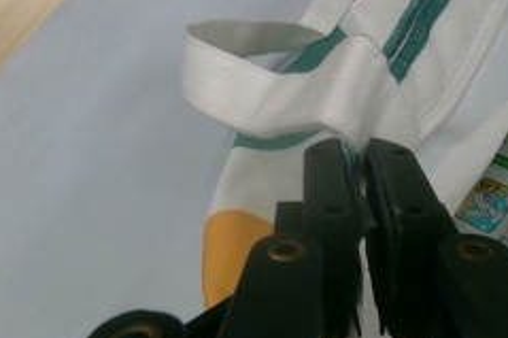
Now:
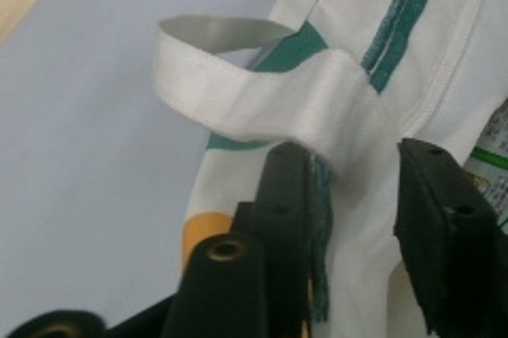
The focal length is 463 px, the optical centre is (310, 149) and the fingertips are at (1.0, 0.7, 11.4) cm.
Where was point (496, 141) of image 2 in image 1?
out of view
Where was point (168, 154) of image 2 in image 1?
[188, 152]
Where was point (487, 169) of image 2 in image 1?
out of view
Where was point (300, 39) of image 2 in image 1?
[330, 41]
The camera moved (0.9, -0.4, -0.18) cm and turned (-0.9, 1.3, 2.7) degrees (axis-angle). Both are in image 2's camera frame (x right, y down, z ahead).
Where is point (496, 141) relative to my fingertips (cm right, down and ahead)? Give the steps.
In image 1: out of view, so can't triangulate
Depth by eye ~ 24.5 cm
Right of the camera = (x - centre x) * depth / focal length = (496 - 310) * 24.5 / 463 = 9.8 cm
Down from the camera = (y - centre y) * depth / focal length = (141 - 149) * 24.5 / 463 = -0.4 cm
From the fingertips = (right, down, depth) - fingertips = (9.8, -0.4, 24.5) - (1.0, 0.7, 11.4) = (8.8, -1.1, 13.1) cm
If I closed now, would that point be between the fingertips? no
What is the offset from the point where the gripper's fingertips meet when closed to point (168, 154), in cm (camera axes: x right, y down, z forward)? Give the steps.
In image 1: (188, 152)
Lens distortion: small
With the camera's turn undone = (188, 152) rotated by (0.9, -1.3, -2.7) degrees = (177, 151)
Disparity in x = 177 - 168 = 9 px, too small to triangulate
Depth by eye ~ 27.9 cm
Right of the camera = (x - centre x) * depth / focal length = (168 - 310) * 27.9 / 463 = -8.6 cm
Down from the camera = (y - centre y) * depth / focal length = (154 - 149) * 27.9 / 463 = 0.3 cm
From the fingertips = (right, down, depth) - fingertips = (-8.6, 0.3, 27.9) - (1.0, 0.7, 11.4) = (-9.6, -0.4, 16.5) cm
If I closed now, would that point be between the fingertips? no
